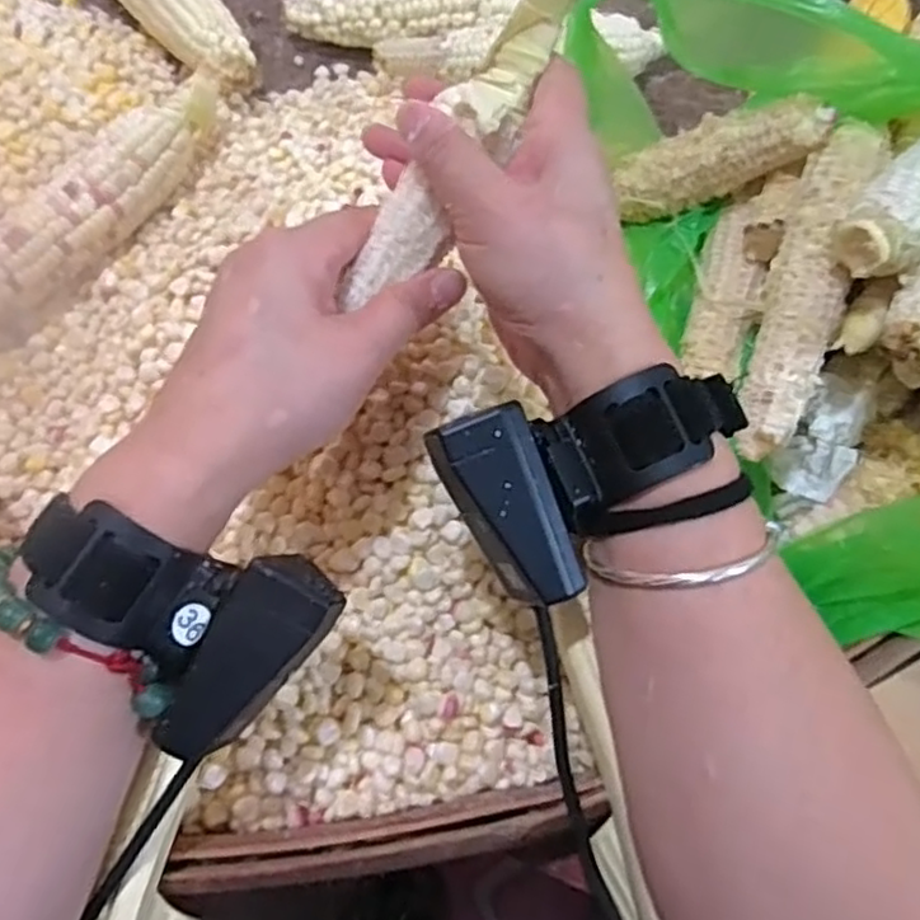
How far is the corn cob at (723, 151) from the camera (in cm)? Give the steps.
Opposite edges: (617, 208), (831, 109)
Real size: about 12.0 cm
Size in pixels = sqrt((831 - 617)^2 + (208 - 109)^2) = 236 px
Focal length: about 820 px
Distance = focal length * real size / size in pixels = 820 * 12.0 / 236 = 41.7 cm
